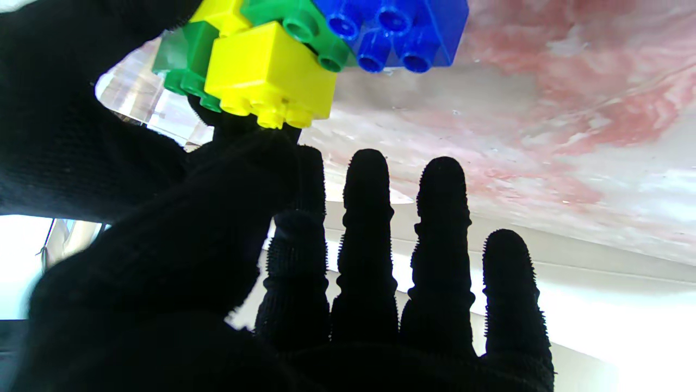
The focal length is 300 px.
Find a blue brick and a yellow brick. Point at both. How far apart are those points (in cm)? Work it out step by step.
Blue brick: at (399, 33), depth ≈ 7.8 cm
Yellow brick: at (269, 80), depth ≈ 9.2 cm
Gap in the image plane ≈ 3.9 cm
Depth gap = 9.2 - 7.8 = 1.4 cm
Distance = √(gap in the image plane² + depth gap²) = √(3.9² + 1.4²) = 4.1 cm
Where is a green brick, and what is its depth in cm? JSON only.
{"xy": [182, 59], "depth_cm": 10.9}
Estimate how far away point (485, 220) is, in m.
0.405
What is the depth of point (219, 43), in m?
0.106
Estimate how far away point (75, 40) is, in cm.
9.3
